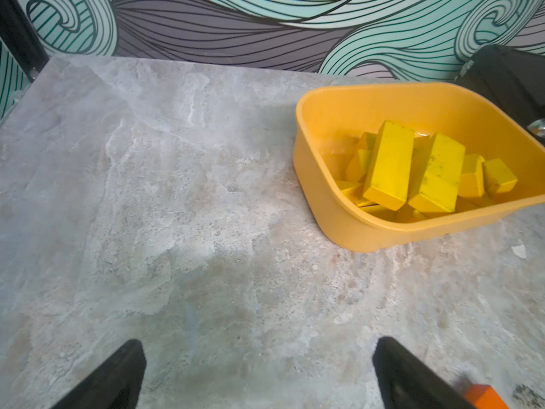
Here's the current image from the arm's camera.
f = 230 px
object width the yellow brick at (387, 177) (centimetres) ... 3.2
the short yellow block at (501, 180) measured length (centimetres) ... 3.3
